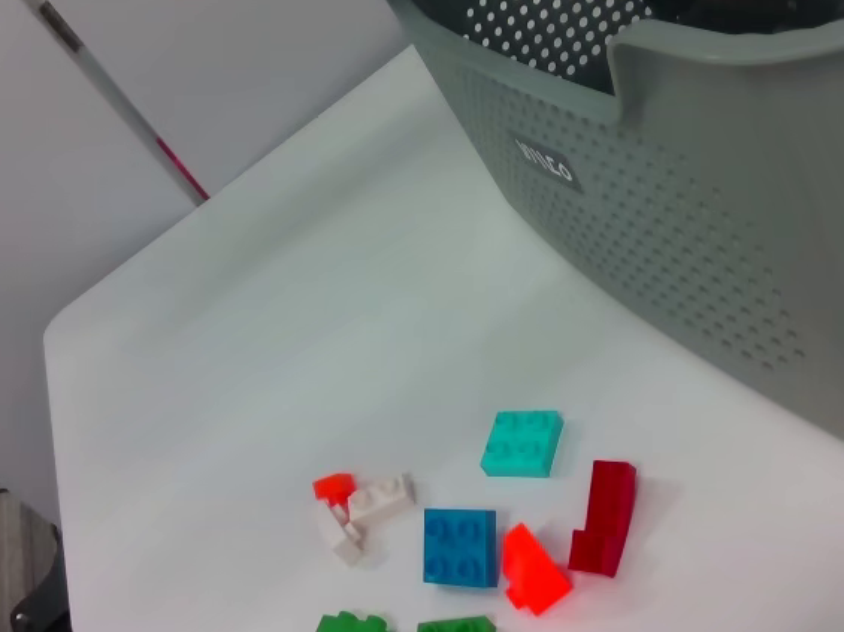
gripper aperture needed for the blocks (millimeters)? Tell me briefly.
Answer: Around 32 mm across.
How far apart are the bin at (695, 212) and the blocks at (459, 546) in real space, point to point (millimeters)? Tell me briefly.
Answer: 172 mm or so.
